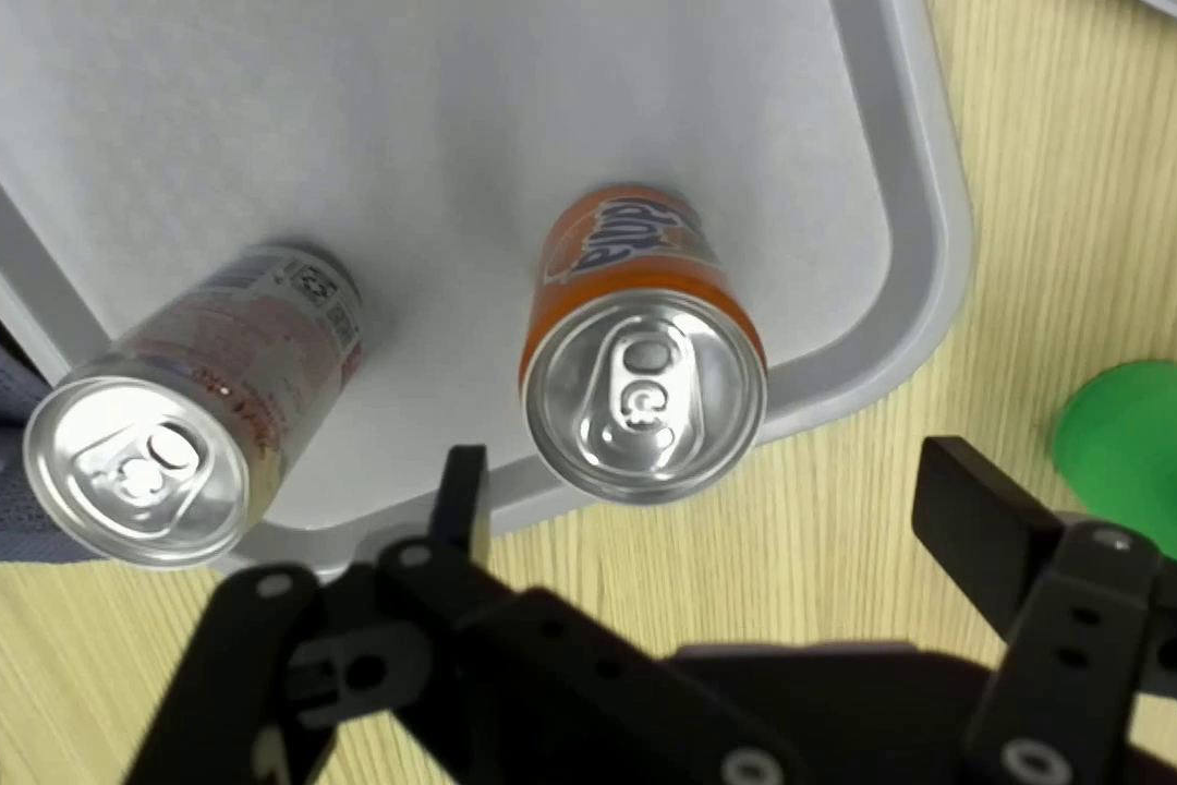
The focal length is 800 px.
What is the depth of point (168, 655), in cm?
35.9
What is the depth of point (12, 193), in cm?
26.7
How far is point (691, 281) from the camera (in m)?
0.171
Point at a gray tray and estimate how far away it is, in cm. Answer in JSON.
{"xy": [112, 137], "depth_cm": 25.8}
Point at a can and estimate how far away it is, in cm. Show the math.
Pixel: (645, 369)
Edge pixels: (522, 404), (733, 296)
Span in the image = √((733 - 522)² + (404 - 296)²) = 237 px
Physical span ≈ 5.1 cm
Distance from the camera = focal length × physical span / span in the image = 800 × 5.1 / 237 = 17.2 cm
